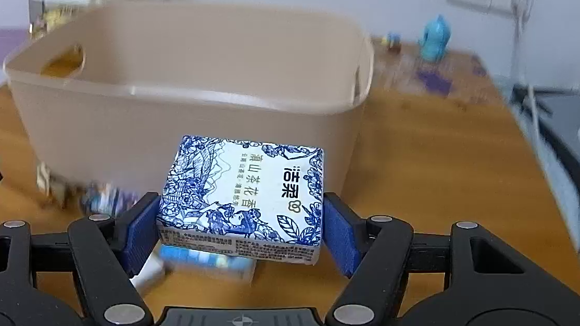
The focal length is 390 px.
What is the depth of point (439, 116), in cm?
43.5
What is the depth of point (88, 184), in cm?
31.1
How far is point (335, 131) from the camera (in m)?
0.231
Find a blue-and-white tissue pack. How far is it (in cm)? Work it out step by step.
Position in the image: (239, 198)
Opposite edges: (163, 191), (322, 206)
Size in the image = sqrt((322 - 163)**2 + (206 - 191)**2) = 160 px
Physical size ~ 5.6 cm
Depth = focal length * physical size / size in the image = 390 * 5.6 / 160 = 13.7 cm
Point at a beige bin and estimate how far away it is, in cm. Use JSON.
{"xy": [164, 71], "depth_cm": 45.8}
